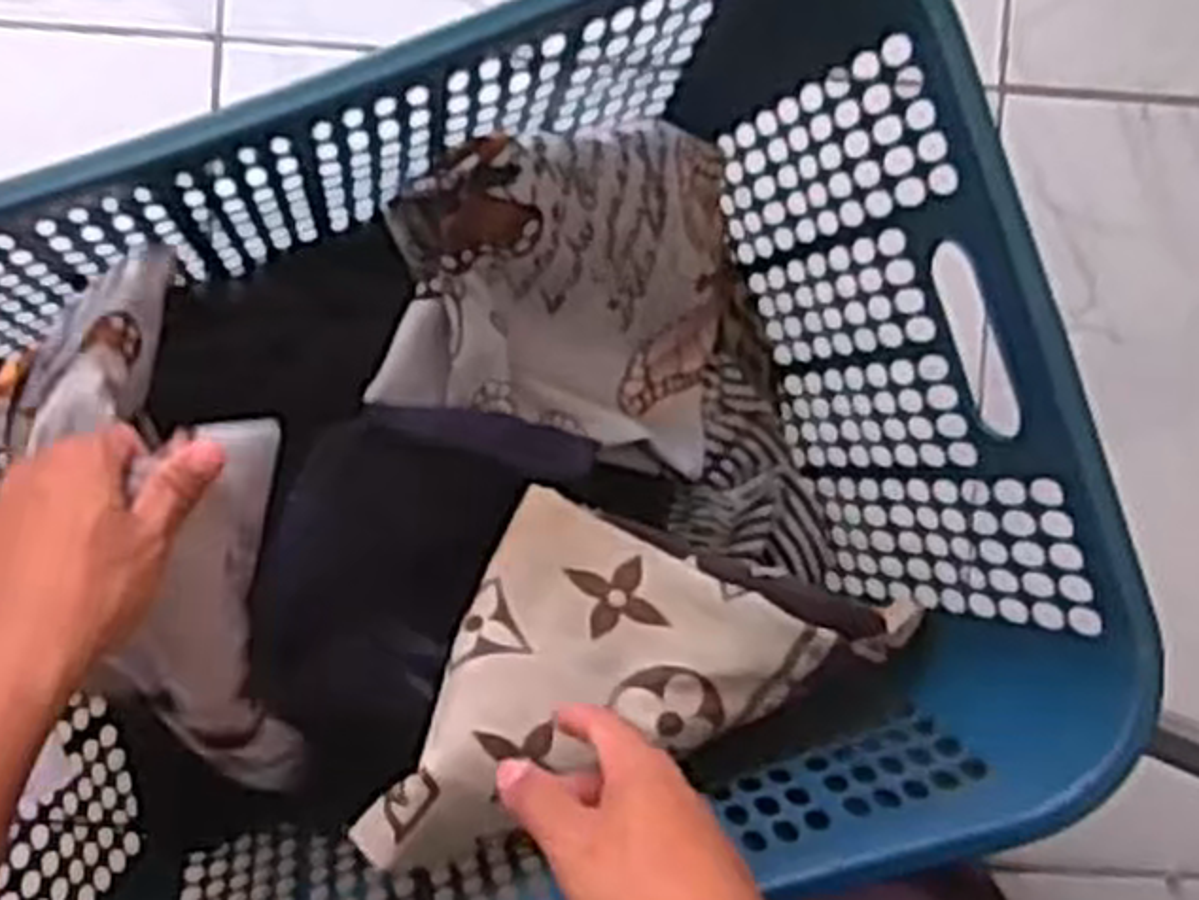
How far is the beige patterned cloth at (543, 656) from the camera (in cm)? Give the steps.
Edge pixels: (584, 505), (393, 871)
Real span ≈ 20.6 cm
Span in pixels = sqrt((584 - 393)^2 + (871 - 505)^2) = 413 px
Focal length ≈ 1480 px
Distance from the camera = focal length * real span / span in pixels = 1480 * 20.6 / 413 = 73.8 cm
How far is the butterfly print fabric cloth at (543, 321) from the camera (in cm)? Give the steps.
Edge pixels: (388, 229), (725, 229)
Real span ≈ 18.9 cm
Span in pixels = 725 - 388 = 337 px
Distance from the camera = focal length * real span / span in pixels = 1480 * 18.9 / 337 = 83.0 cm
